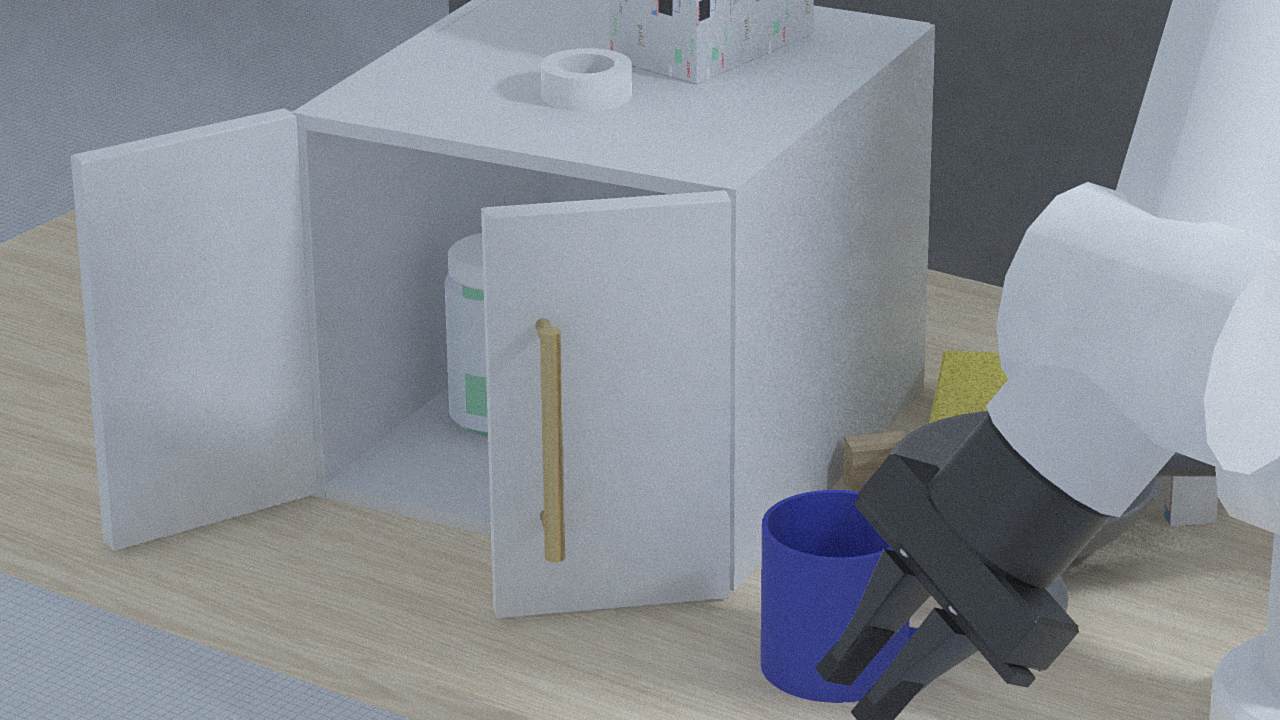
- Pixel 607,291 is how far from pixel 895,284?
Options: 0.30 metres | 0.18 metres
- 0.30 metres
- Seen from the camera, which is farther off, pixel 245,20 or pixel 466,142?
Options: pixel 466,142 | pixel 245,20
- pixel 245,20
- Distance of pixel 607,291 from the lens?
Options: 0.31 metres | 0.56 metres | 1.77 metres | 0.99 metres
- 1.77 metres
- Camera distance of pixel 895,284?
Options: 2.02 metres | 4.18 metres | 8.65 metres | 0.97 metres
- 2.02 metres
